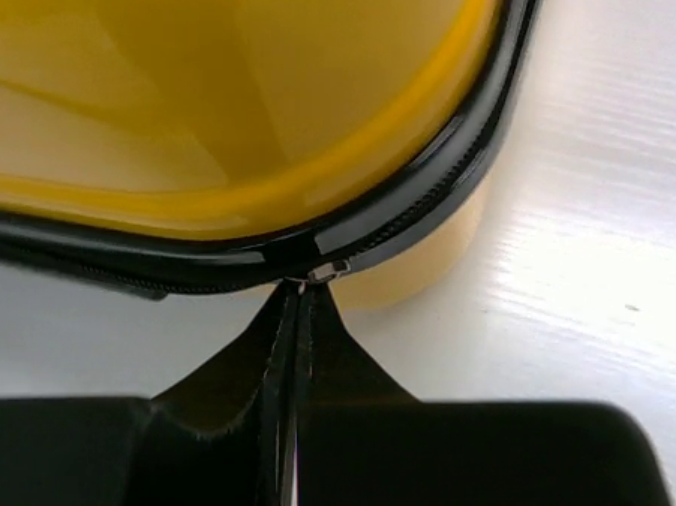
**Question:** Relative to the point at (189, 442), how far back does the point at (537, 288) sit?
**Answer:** ~19.3 cm

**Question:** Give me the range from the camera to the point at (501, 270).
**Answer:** ~24.1 cm

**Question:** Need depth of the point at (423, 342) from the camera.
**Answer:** ~23.9 cm

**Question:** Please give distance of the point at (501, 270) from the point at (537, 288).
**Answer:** ~1.5 cm

